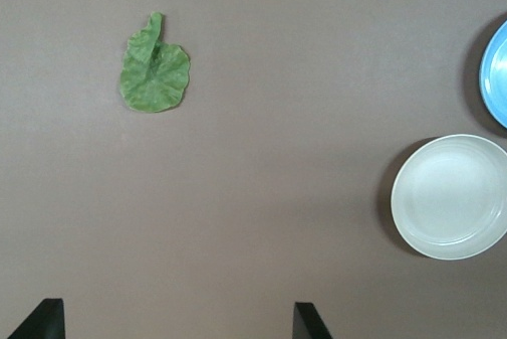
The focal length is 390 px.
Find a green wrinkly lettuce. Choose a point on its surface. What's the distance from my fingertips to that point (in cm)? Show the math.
Where the fingertips would meet: at (179, 321), depth ≈ 16.4 cm
Green wrinkly lettuce: at (155, 74), depth ≈ 59.7 cm
Ahead = object depth - fingertip depth = 59.7 - 16.4 = 43.3 cm
Right of the fingertips ≈ -6.5 cm
Down from the fingertips ≈ -21.5 cm
Total distance = √(ahead² + right² + down²) = √(43.3² + (-6.5)² + (-21.5)²) = 48.8 cm
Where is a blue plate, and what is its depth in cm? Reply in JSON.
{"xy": [500, 68], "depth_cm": 57.9}
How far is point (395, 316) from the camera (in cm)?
65.2
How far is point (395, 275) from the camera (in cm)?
64.1
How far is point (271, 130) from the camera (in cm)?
60.9
